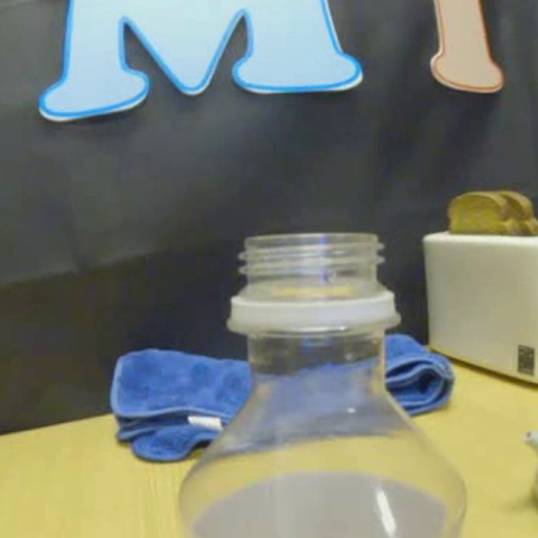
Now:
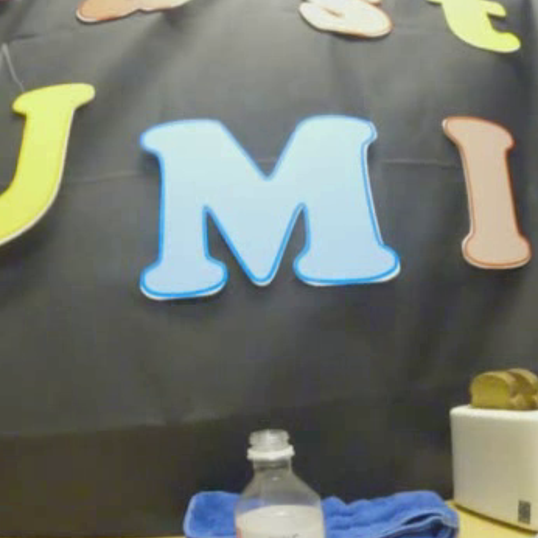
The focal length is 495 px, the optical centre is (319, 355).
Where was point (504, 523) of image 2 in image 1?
[500, 374]
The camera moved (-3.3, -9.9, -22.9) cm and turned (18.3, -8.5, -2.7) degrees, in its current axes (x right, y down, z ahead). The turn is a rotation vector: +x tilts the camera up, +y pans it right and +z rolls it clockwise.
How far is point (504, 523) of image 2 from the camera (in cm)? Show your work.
In image 1: (500, 374)
Lens distortion: too large to triangulate
Depth ~ 61.2 cm
